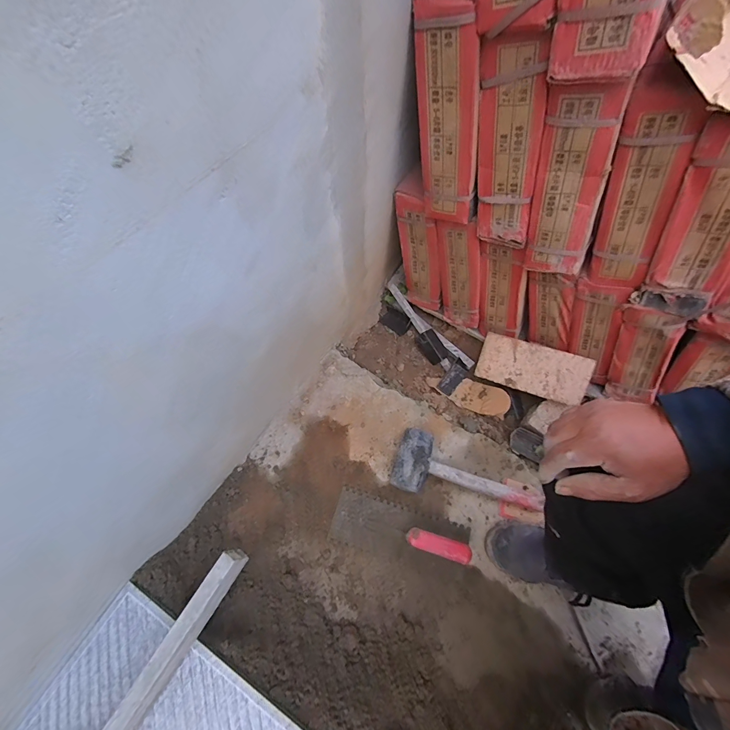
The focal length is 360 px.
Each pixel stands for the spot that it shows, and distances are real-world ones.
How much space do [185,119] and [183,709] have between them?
0.750 m

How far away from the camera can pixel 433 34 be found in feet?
1.543

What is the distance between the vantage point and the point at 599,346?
30.41 inches

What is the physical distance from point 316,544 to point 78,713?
400mm

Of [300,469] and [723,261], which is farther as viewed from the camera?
[300,469]

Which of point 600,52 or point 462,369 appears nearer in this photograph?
point 600,52

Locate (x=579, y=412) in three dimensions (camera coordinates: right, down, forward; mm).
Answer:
(221, 49, 367)

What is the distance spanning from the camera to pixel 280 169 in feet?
1.352

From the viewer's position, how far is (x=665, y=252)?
0.566 metres

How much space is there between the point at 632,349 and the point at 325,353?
0.659 m

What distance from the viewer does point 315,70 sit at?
14.87 inches

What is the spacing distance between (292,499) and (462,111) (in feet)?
2.422

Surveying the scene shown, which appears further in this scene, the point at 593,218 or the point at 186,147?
the point at 593,218

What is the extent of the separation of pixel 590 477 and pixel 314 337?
23.17 inches

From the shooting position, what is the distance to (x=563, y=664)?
639mm

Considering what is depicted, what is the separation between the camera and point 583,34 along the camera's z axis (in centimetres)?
39.0

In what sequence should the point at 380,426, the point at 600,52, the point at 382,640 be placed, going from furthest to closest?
the point at 380,426 → the point at 382,640 → the point at 600,52

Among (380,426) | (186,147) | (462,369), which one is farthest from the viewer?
(462,369)

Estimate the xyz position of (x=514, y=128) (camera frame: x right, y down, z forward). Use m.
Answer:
(0.217, -0.343, 0.518)

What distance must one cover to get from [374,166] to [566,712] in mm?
988

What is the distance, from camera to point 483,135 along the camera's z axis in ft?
1.792

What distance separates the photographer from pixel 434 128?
1.855 feet

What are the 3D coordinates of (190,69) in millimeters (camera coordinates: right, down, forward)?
(-131, -222, 268)
